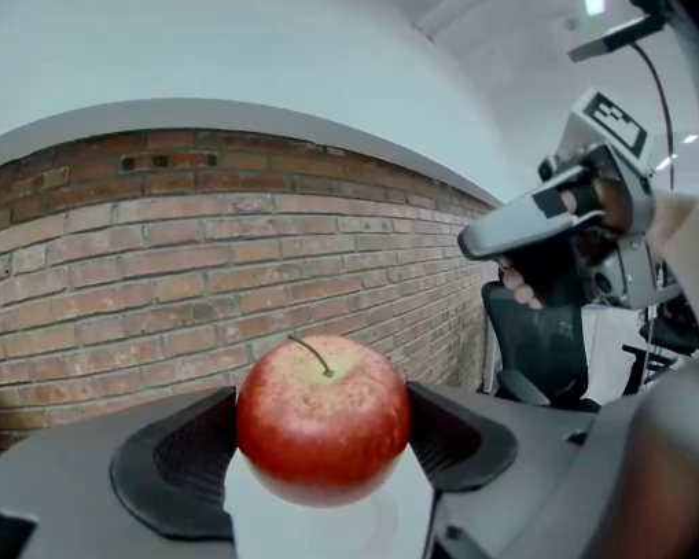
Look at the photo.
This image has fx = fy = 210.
Measure how much further back the spot at (468, 315) is relative to the spot at (328, 257).
59.2 centimeters.

Could you estimate how far the spot at (335, 404) is from the camera?
5.9 centimeters.

how far away is the spot at (361, 388) from the camera in this shot
6.5 centimeters.

What's the 3D distance the spot at (287, 356) to the spot at (335, 404)?
2.8 centimeters.

What's the extra depth of the spot at (357, 301) beyond the spot at (212, 221)?
23.4 centimeters.

What is the depth value of the spot at (287, 356)?
7.6 centimeters.

